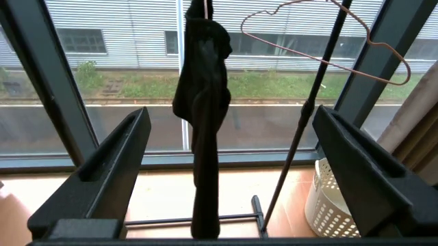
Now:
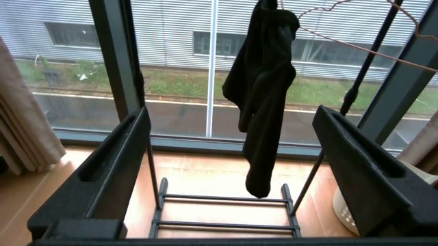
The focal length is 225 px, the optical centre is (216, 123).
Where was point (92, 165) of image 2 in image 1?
on the gripper
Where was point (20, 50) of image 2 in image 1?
out of view
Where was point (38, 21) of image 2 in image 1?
out of view
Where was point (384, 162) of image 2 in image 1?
on the gripper
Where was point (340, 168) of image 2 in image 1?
on the gripper
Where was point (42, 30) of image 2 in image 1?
out of view
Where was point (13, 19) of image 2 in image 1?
out of view
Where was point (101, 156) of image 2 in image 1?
on the gripper
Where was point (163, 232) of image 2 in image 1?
out of view
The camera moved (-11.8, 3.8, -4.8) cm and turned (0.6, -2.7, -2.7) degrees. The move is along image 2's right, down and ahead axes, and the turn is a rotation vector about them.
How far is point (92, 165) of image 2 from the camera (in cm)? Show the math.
In image 1: it moves with the camera, so can't triangulate
Depth by eye ≈ 13.8 cm
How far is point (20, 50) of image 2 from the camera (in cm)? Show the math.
In image 1: out of view, so can't triangulate
Depth by eye ≈ 116.0 cm
